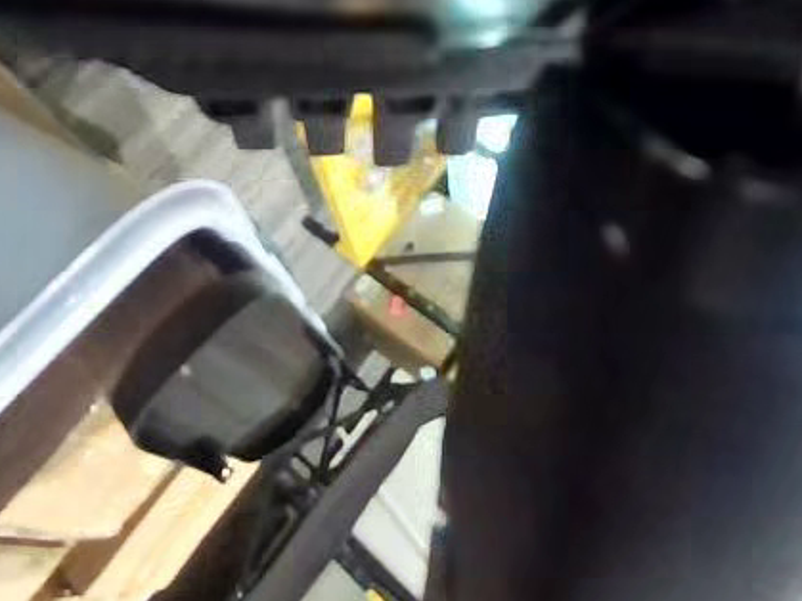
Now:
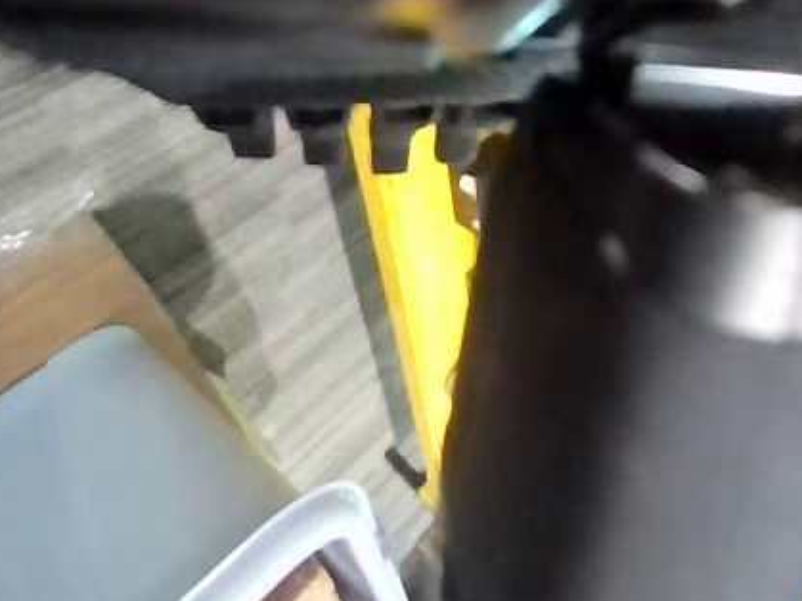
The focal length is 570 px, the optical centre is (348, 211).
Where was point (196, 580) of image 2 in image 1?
[62, 274]
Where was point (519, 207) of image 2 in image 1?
on the gripper
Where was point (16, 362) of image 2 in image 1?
out of view
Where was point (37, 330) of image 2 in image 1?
out of view
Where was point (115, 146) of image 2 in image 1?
out of view
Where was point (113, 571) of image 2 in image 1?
out of view
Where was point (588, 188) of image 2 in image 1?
on the gripper
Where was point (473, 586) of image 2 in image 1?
on the gripper
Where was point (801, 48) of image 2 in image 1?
on the gripper
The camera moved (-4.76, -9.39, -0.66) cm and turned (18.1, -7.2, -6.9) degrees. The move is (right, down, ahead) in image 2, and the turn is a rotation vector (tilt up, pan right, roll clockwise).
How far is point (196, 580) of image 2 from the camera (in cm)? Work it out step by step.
Same point in image 1: (62, 274)
Lens distortion: small
Without the rotation = (62, 274) rotated by (-18.1, 7.2, 6.9) degrees = (112, 427)
Shift in y = 427 - 580 = -153 px
Pixels from centre = 427 - 211 = 216 px
Depth = (focal length × move down - pixels from centre × move ahead) / shift = (570 × (-9.39) - 216 × (-0.66)) / (-153) = (-5352.3 - (-142.56)) / (-153) = -5209.74 / (-153) = 34.1 cm
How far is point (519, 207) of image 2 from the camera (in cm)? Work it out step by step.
Same point in image 1: it moves with the camera, so can't triangulate
Depth by eye ≈ 5.9 cm
